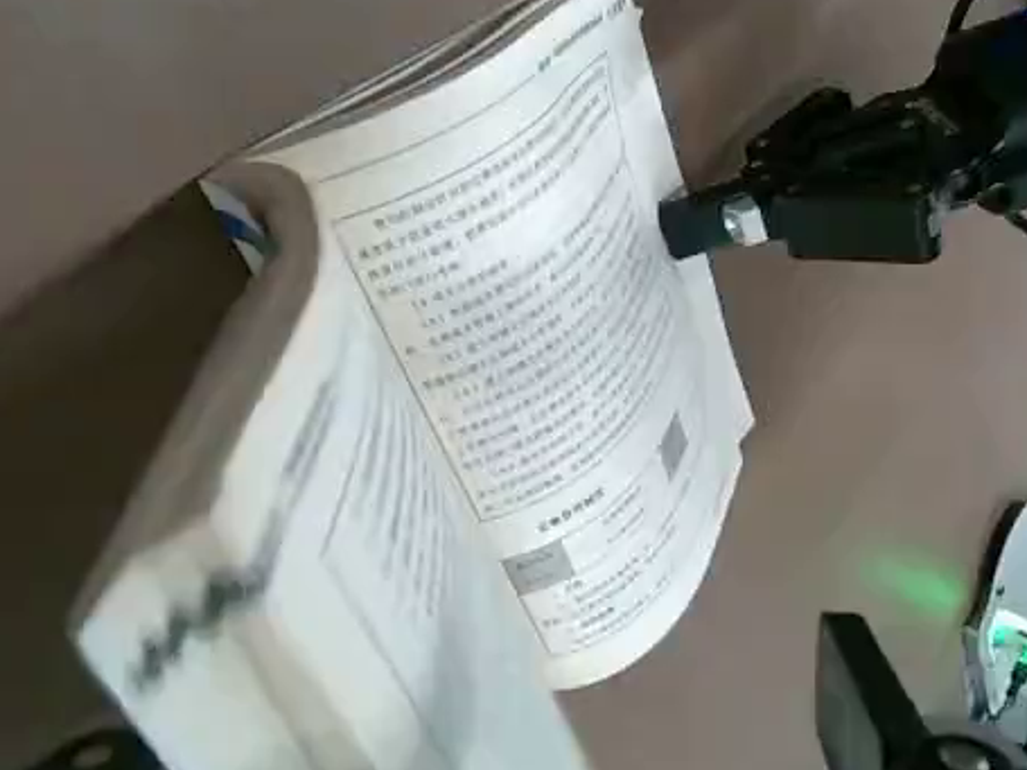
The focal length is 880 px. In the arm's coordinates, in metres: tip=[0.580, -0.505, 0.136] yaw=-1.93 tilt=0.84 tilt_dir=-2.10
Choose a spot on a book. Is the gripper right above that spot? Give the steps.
Book: pixel (378, 655)
Going straight down, the gripper lands at: (443, 557)
Offset right in the image ≈ -0.036 m
Offset up in the image ≈ 0.010 m, after correcting for the viewing angle (in raw pixels, the point is below the landing spot)
Image right, in the arm's axes = (cos(yaw), sin(yaw)) = (cos(-1.93), sin(-1.93)) = (-0.352, -0.936)
Image up, in the arm's axes = (-sin(yaw), cos(yaw)) = (0.936, -0.352)
Move = offset right × image right + offset up × image up = -0.036 × (-0.352, -0.936) + 0.010 × (0.936, -0.352) = (0.022, 0.030) m
New position = tip + move = (0.580, -0.505) + (0.022, 0.030) = (0.602, -0.475) m
Distance to move = √(0.022² + 0.030²) = 0.037 m
Lined up (within 0.02 m)? 0.037 ≥ 0.02, so no
